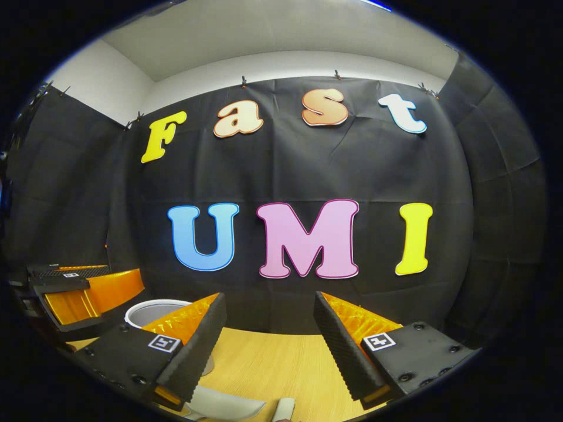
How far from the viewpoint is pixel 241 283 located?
0.500 m

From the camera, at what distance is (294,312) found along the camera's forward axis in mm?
480

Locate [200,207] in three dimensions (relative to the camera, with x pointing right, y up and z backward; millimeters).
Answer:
(-242, 14, -529)

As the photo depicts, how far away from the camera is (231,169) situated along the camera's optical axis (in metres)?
0.524

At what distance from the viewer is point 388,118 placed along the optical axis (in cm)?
48.6

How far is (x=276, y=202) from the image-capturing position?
0.496m

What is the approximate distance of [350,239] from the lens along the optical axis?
1.544 ft

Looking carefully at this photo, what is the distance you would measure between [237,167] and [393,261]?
550 mm

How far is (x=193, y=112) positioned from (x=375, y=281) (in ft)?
2.966

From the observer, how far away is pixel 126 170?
59.3 cm

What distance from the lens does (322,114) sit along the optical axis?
50.4 cm

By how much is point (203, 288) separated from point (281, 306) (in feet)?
0.834

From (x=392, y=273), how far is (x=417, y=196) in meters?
0.271

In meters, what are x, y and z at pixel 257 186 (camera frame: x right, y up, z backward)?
(-0.064, 0.078, -0.507)

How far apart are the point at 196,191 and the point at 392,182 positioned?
23.32 inches

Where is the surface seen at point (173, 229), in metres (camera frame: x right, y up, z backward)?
(-0.348, -0.067, -0.535)

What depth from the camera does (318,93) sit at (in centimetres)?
51.5

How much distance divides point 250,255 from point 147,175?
0.522 m
